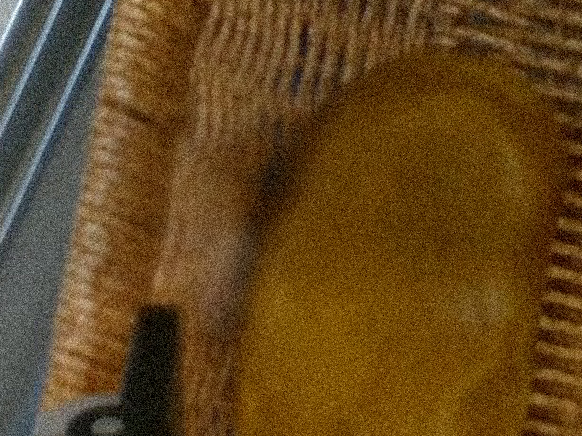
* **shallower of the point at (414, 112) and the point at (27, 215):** the point at (414, 112)
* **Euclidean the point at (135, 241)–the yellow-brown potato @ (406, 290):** 2.1 inches
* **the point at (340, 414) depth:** 8.5 inches
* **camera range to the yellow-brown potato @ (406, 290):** 8.4 inches
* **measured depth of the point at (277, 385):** 8.6 inches
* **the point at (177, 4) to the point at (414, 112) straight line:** 2.0 inches
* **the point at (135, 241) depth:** 8.7 inches
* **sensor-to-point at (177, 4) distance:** 8.7 inches
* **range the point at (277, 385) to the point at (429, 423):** 1.1 inches
